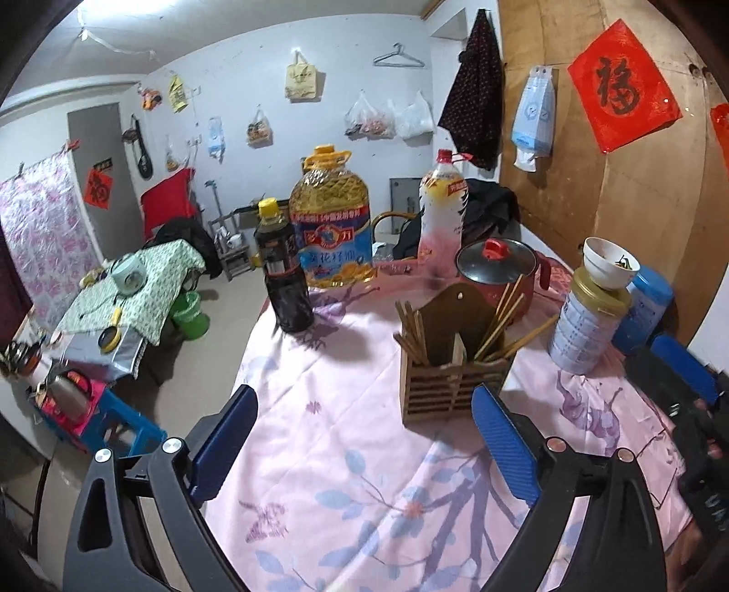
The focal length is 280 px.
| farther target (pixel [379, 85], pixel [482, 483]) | pixel [379, 85] |
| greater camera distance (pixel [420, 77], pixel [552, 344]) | pixel [420, 77] |
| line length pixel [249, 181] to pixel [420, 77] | 180 centimeters |
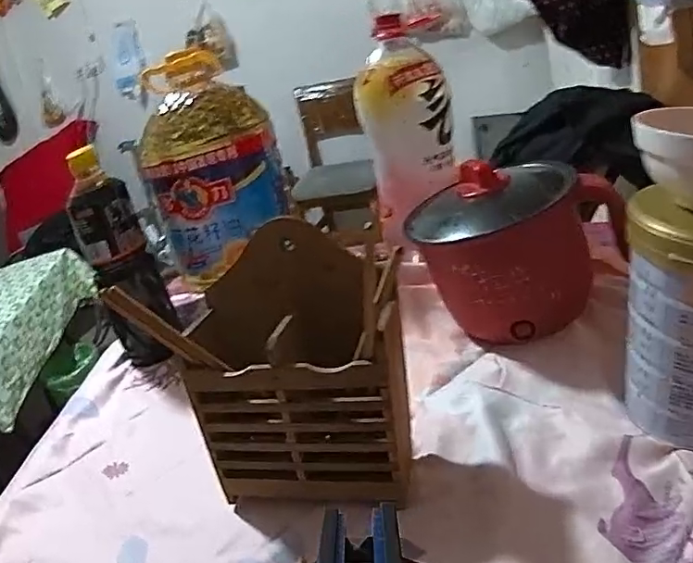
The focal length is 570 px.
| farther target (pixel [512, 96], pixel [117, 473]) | pixel [512, 96] |
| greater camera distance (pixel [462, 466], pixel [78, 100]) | pixel [78, 100] |
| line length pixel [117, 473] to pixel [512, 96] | 244 centimeters |
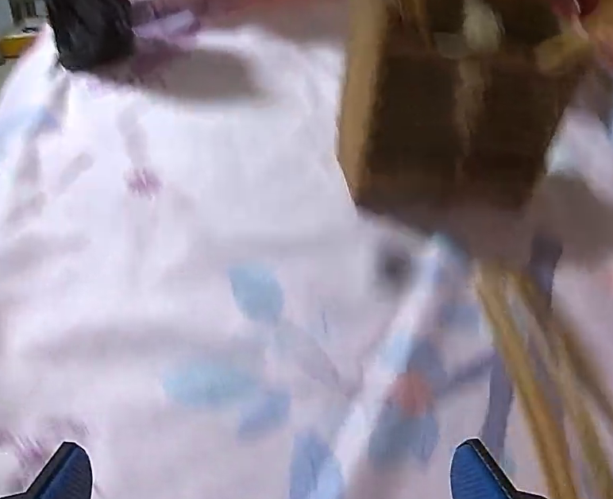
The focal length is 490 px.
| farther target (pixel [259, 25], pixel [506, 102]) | pixel [259, 25] |
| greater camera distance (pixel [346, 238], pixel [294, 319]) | pixel [346, 238] |
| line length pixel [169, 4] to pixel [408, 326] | 42 centimeters |
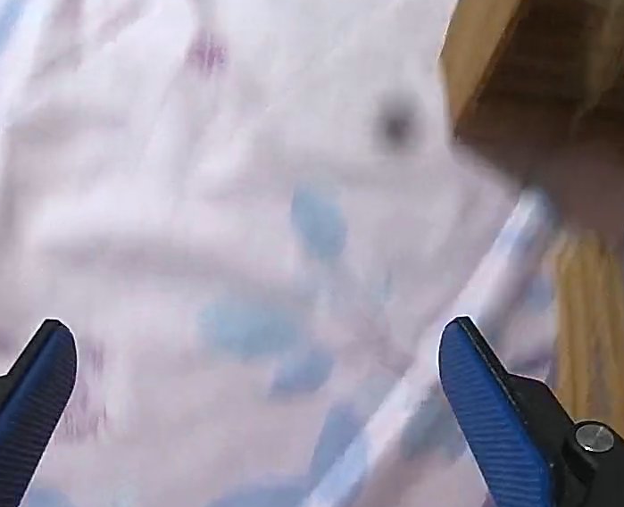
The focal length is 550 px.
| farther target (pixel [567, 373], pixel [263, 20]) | pixel [263, 20] |
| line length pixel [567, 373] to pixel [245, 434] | 17 centimeters |
